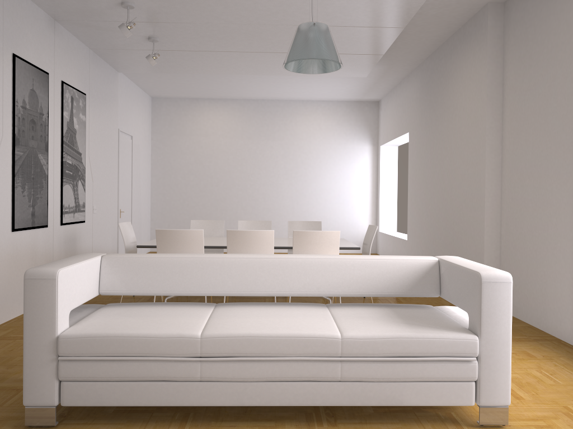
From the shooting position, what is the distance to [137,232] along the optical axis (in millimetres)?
10190

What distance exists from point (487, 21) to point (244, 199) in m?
6.83

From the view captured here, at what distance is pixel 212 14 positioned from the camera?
18.4 ft

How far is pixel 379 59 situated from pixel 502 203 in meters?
2.95

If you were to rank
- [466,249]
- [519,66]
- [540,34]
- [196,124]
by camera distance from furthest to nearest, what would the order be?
[196,124]
[466,249]
[519,66]
[540,34]

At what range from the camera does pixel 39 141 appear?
548cm

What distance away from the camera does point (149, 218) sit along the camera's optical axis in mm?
11154

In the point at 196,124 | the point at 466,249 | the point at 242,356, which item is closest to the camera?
the point at 242,356

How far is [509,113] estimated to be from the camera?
5.47m

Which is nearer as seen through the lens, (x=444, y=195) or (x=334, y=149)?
(x=444, y=195)

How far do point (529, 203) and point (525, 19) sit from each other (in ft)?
6.27

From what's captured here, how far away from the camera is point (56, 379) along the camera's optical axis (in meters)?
2.62

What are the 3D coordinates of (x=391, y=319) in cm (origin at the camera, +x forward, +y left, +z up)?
(296, -63, -69)

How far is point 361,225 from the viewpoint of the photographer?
11.4 meters

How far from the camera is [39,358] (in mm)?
2611

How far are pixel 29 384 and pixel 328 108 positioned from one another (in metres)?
9.59

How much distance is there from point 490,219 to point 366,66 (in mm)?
3292

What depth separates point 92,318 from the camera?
9.59ft

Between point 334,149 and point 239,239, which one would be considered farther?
point 334,149

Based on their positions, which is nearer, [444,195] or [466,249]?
[466,249]

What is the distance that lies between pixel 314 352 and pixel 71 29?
5.43 metres

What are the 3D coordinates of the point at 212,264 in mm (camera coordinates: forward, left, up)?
(3272, 485, -399)

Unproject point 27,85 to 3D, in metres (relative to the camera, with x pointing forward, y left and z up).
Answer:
(5.19, 2.71, 1.25)
